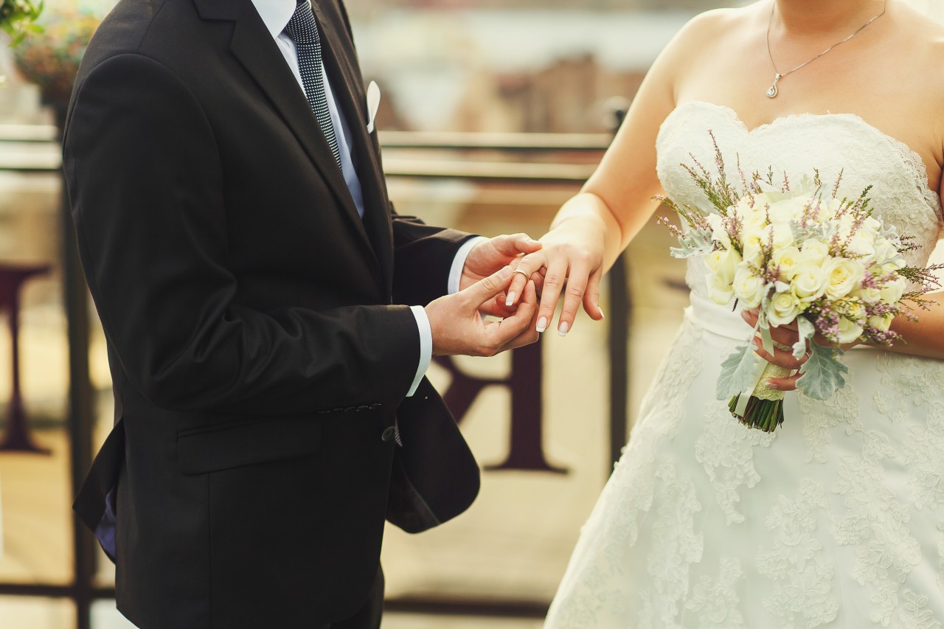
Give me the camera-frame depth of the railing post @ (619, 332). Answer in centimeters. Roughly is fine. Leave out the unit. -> 232
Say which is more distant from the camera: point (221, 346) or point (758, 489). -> point (758, 489)
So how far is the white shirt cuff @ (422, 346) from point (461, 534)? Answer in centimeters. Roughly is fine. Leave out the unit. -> 104
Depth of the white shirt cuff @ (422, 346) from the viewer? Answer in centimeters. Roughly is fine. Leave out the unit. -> 146
